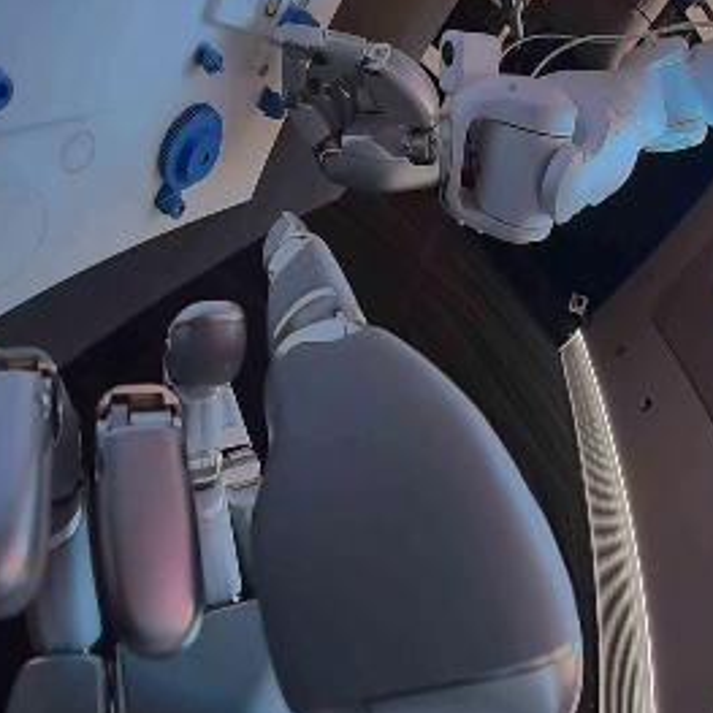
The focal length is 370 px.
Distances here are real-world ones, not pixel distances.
How far do you reckon point (429,215) is from point (600,586)? Reply in plain English.
The distance is about 2.0 m.
Point (483,359) and point (567,329): which one is nearer to the camera? Reply in plain English.
That would be point (483,359).
whats closer to the camera point (567,370) or point (600,586)
Reply in plain English.
The closer one is point (600,586).
Measure point (608,237) to point (567,370), straight line. Reply in plain English.
About 1.0 m.
